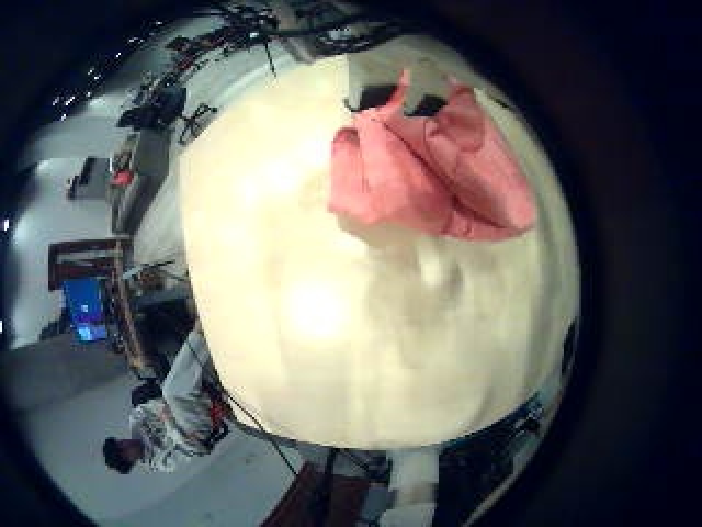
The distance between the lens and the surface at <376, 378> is 19 centimetres.
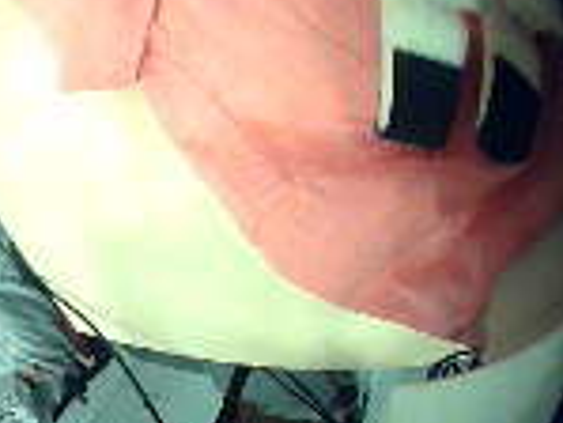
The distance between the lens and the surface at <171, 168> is 16 centimetres.
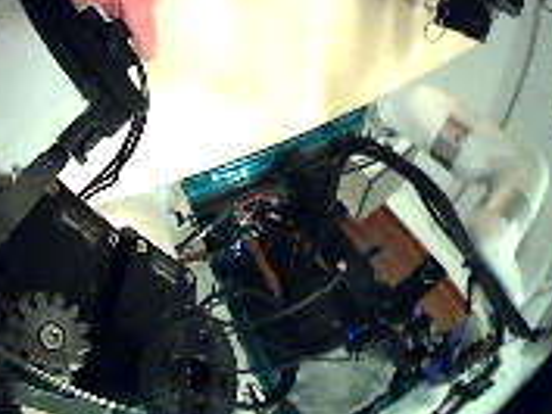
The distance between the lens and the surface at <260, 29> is 14 centimetres.
